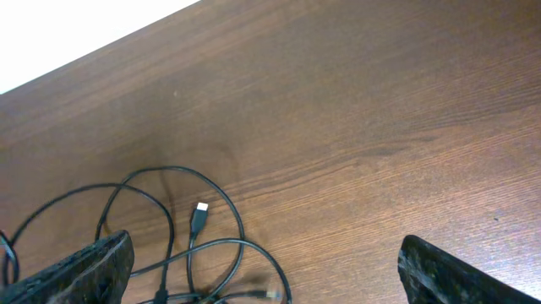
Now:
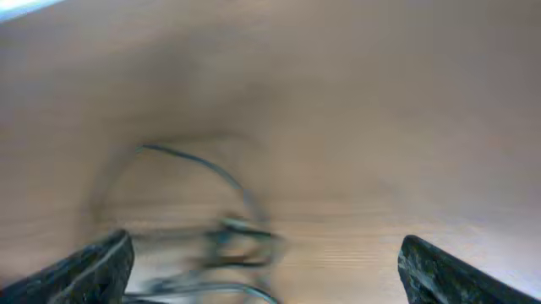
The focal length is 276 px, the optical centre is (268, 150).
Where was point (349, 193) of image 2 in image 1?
[292, 159]
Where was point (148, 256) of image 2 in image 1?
[149, 247]
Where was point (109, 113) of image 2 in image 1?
[103, 148]
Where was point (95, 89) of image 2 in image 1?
[89, 132]
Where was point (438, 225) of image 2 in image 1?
[352, 164]
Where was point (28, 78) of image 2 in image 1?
[27, 137]
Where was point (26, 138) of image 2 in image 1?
[29, 184]
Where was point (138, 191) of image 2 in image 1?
[135, 199]
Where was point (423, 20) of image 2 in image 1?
[318, 43]
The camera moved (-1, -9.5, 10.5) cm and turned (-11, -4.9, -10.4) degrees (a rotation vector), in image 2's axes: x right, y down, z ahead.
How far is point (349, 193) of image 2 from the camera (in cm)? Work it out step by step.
In image 1: (292, 159)
Lens distortion: small
With the camera's turn undone = (292, 159) rotated by (11, 4.9, 10.4) degrees = (319, 112)
Parallax in y = 112 − 193 = -81 px
Pixels from centre = 112 − 150 = -38 px
Depth = (focal length × move down − pixels from centre × move ahead) / parallax = (276 × (-9.5) − (-38) × 10.5) / (-81) = (-2622 − (-399)) / (-81) = -2223 / (-81) = 27.4 cm
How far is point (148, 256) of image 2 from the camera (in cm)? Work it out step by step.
In image 1: (149, 247)
Lens distortion: small
With the camera's turn undone = (149, 247) rotated by (11, 4.9, 10.4) degrees = (170, 170)
Parallax in y = 170 − 256 = -86 px
Pixels from centre = 170 − 150 = 20 px
Depth = (focal length × move down − pixels from centre × move ahead) / parallax = (276 × (-9.5) − 20 × 10.5) / (-86) = (-2622 − 210) / (-86) = -2832 / (-86) = 32.9 cm
